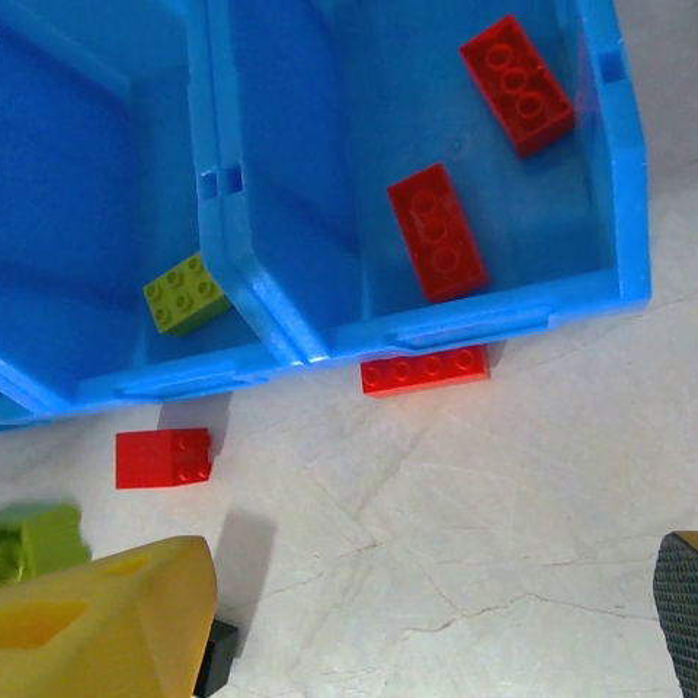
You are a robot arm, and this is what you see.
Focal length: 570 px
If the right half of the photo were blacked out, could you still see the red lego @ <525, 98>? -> no
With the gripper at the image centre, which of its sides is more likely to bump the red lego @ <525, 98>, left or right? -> right
